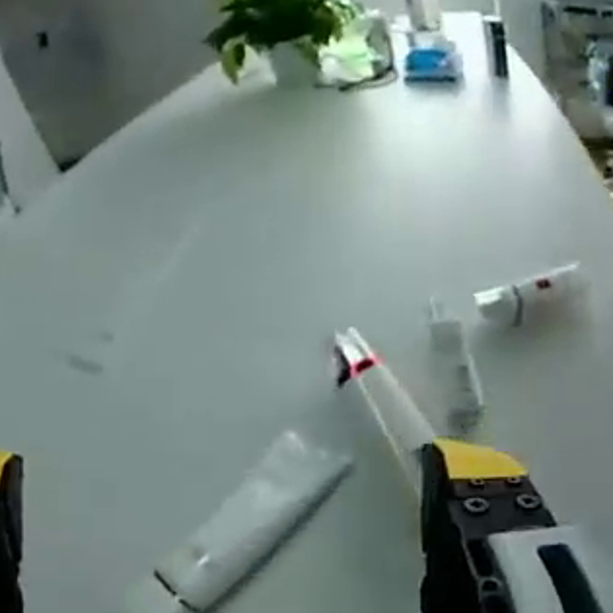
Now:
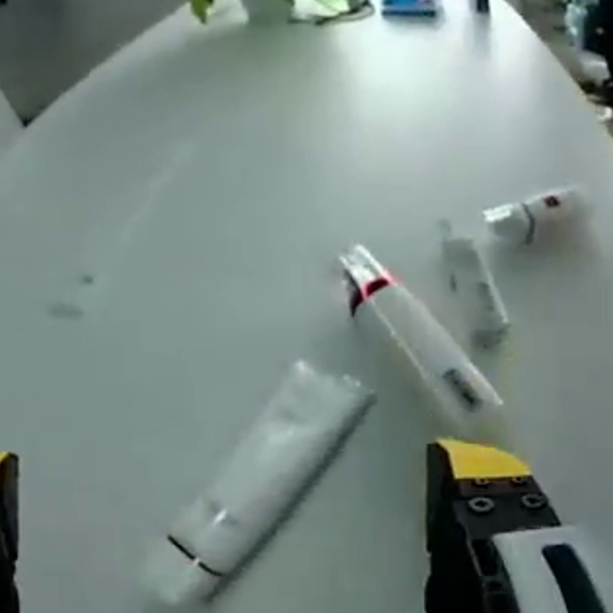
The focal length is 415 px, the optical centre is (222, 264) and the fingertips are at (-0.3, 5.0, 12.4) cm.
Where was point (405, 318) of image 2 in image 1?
[386, 397]
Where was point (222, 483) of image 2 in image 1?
[206, 533]
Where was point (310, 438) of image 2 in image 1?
[286, 503]
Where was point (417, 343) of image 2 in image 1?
[393, 422]
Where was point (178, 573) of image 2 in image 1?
[160, 604]
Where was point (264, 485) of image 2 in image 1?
[243, 537]
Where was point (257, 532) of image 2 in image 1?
[234, 576]
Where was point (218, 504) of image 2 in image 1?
[202, 550]
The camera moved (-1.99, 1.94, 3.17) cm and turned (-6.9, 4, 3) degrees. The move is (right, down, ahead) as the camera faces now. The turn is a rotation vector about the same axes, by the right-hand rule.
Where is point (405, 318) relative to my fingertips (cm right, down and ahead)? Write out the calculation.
Match in image 1: (386, 397)
Lens distortion: large, but it mostly cancels out here
Corrected for the turn = (386, 397) rotated by (6.9, -4, -3) degrees = (354, 334)
Disparity in x = 354 - 405 = -51 px
Pixels from centre = 354 - 222 = 132 px
Depth = (focal length * move right - pixels from centre * move ahead) / disparity = (415 * (-1.99) - 132 * 3.17) / (-51) = (-825.85 - 418.44) / (-51) = -1244.29 / (-51) = 24.4 cm
Right of the camera: about 11.6 cm
Down from the camera: about 3.4 cm
Offset = (right, down, depth) - fingertips = (11.6, 3.4, 24.4) - (-0.3, 5.0, 12.4) = (11.9, -1.6, 12.0) cm
Between the fingers? no
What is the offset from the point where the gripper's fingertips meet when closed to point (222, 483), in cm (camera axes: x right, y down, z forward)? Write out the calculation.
Match in image 1: (206, 533)
Lens distortion: large, but it mostly cancels out here
Corrected for the turn = (206, 533) rotated by (6.9, -4, -3) degrees = (191, 469)
Disparity in x = 191 - 222 = -31 px
Pixels from centre = 191 - 222 = -31 px
Depth = (focal length * move right - pixels from centre * move ahead) / disparity = (415 * (-1.99) - (-31) * 3.17) / (-31) = (-825.85 - (-98.27)) / (-31) = -727.58 / (-31) = 23.5 cm
Right of the camera: about 0.0 cm
Down from the camera: about 13.8 cm
Offset = (right, down, depth) - fingertips = (0.0, 13.8, 23.5) - (-0.3, 5.0, 12.4) = (0.3, 8.8, 11.1) cm
Between the fingers? no
